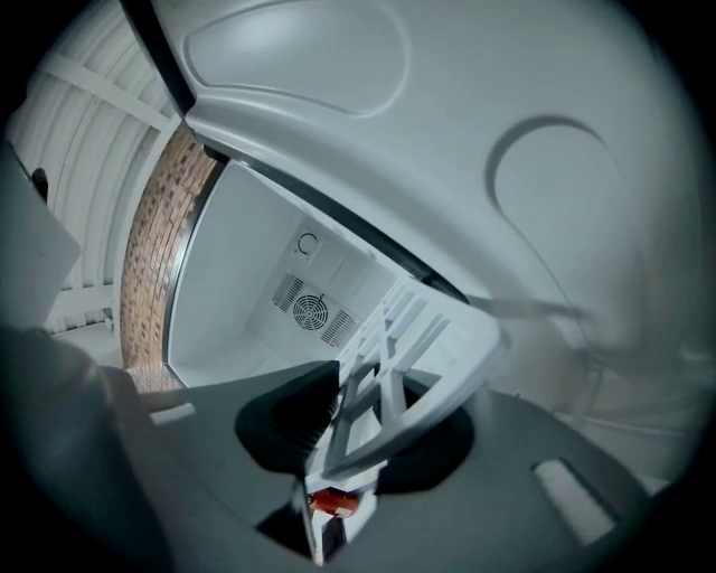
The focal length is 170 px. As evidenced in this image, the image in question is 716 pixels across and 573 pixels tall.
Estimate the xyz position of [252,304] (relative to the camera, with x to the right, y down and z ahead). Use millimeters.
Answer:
(-255, 57, 367)

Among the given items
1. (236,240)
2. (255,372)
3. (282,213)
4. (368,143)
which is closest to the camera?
(368,143)

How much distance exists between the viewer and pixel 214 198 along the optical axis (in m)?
0.151

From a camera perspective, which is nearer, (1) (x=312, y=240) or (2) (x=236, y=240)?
(2) (x=236, y=240)

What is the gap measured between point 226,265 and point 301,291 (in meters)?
0.167

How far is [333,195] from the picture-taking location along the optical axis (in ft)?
0.202

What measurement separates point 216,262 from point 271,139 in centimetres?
23.1

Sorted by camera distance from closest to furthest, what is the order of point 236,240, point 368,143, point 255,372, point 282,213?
point 368,143
point 236,240
point 282,213
point 255,372

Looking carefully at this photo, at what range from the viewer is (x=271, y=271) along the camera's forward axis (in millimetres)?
363

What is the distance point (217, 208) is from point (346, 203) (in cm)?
20.2

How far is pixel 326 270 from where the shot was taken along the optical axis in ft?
1.171

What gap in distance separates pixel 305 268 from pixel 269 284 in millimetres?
104

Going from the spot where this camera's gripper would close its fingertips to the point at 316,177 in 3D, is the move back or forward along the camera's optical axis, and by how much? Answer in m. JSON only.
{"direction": "back", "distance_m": 0.047}

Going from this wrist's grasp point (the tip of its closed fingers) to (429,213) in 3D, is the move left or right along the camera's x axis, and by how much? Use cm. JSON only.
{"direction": "right", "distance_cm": 3.2}

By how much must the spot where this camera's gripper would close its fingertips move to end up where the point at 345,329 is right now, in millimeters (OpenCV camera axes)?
(-22, 55, 263)

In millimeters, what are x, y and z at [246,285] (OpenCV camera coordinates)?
(-228, 10, 309)

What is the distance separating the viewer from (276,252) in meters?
0.338

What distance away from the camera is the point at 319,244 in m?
0.351

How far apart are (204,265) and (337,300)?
9.92 inches

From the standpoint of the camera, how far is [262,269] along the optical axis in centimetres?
32.6

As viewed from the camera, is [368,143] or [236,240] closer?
[368,143]

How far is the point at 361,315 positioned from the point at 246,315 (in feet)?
0.928

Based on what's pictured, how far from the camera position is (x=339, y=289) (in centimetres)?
35.9

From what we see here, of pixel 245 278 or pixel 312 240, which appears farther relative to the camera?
pixel 312 240

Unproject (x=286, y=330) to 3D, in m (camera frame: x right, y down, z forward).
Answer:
(-0.171, 0.120, 0.382)

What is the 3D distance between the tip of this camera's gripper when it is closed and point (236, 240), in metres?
0.239

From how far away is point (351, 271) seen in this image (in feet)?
1.159
